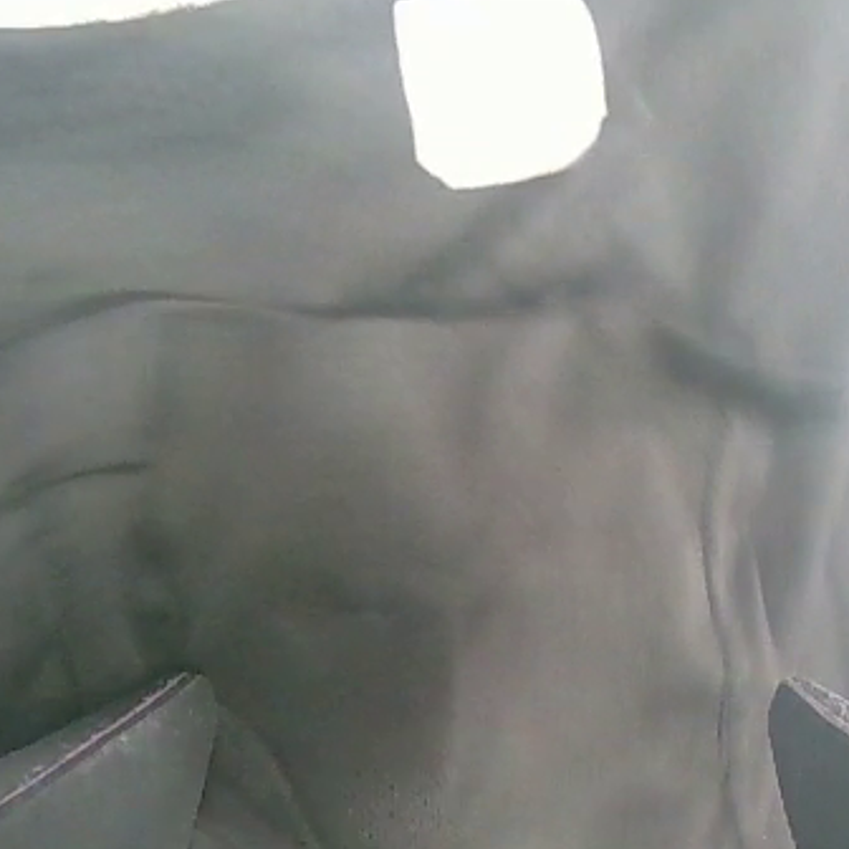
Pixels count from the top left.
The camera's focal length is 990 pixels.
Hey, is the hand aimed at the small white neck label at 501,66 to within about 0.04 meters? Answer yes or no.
No
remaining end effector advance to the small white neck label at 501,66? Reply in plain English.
Something like 0.075 meters.
